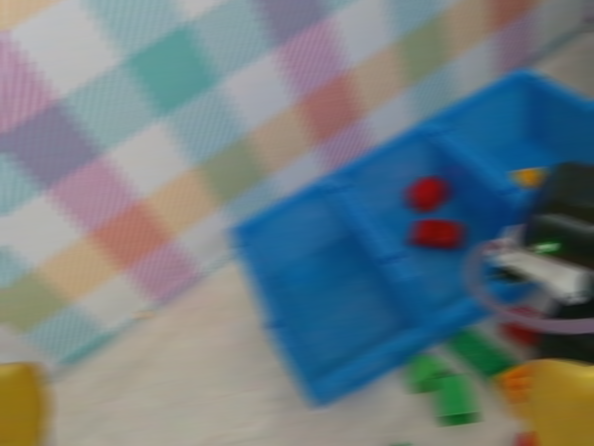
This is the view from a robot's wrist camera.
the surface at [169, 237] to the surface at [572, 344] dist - 20.9in
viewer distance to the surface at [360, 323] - 23.9in
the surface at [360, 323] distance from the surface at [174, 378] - 10.5in
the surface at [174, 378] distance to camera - 25.7in
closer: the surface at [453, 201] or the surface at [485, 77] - the surface at [453, 201]
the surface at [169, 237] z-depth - 28.2in
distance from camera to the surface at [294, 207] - 25.3in
